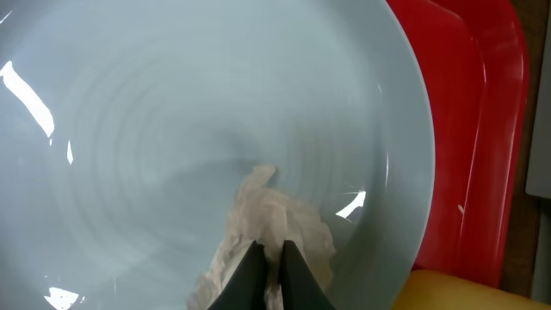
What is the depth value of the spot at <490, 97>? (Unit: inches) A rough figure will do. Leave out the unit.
6

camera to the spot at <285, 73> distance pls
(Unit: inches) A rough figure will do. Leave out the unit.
5

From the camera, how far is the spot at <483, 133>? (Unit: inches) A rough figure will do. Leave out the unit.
6

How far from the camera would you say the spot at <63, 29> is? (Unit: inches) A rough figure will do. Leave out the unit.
4

